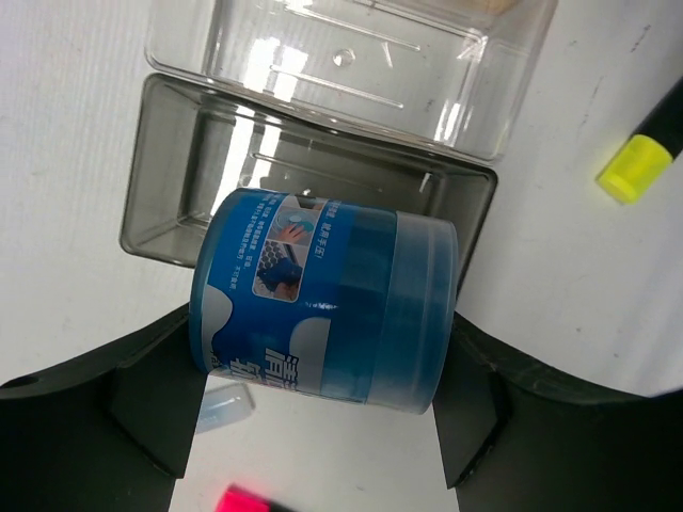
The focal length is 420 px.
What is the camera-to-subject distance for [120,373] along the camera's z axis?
0.273 ft

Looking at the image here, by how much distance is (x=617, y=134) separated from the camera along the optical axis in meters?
0.249

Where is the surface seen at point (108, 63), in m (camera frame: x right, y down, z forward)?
(-0.125, -0.109, 0.230)

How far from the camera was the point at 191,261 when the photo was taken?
19.8 centimetres

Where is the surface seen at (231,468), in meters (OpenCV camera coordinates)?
(-0.072, 0.147, 0.293)

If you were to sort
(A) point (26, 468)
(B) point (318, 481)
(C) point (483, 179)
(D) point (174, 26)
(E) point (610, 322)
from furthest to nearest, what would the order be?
1. (B) point (318, 481)
2. (E) point (610, 322)
3. (D) point (174, 26)
4. (C) point (483, 179)
5. (A) point (26, 468)

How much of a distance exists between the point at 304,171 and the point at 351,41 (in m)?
0.076

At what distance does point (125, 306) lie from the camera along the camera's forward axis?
0.263m

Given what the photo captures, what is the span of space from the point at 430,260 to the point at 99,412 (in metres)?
0.080

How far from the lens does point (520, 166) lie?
25.1 centimetres

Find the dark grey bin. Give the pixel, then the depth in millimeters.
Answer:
(310, 181), 250 millimeters

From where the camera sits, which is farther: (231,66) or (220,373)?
(231,66)

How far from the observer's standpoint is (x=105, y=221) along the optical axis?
0.250 meters

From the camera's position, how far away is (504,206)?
0.257 m

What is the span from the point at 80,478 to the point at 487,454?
7.6 cm

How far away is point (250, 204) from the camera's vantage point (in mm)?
115

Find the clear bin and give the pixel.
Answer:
[342,64]

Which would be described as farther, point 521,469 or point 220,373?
point 220,373

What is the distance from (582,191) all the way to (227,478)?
0.304 metres
